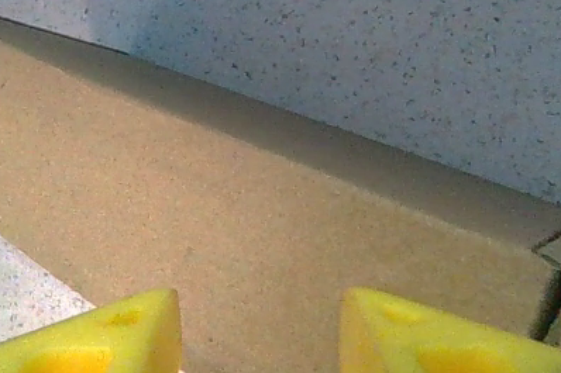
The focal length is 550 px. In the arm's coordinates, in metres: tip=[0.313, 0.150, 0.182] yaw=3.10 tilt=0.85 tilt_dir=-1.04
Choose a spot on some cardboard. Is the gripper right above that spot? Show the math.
Cardboard: at (138, 176)
Where the gripper would land: (290, 309)
Offset right in the picture ≈ -0.037 m
Offset up in the picture ≈ 0.026 m
Picture right, in the arm's axes = (cos(yaw), sin(yaw)) = (cos(3.10), sin(3.10)) = (-0.999, 0.042)
Picture up, in the arm's axes = (-sin(yaw), cos(yaw)) = (-0.042, -0.999)
Move = offset right · picture right + offset up · picture up = -0.037 · (-0.999, 0.042) + 0.026 · (-0.042, -0.999) = (0.036, -0.028) m
Target = tip + move = (0.313, 0.150) + (0.036, -0.028) = (0.349, 0.122) m
Length of the move = √(0.036² + (-0.028)²) = 0.046 m
Lined up (within 0.02 m)? 0.046 ≥ 0.02, so no
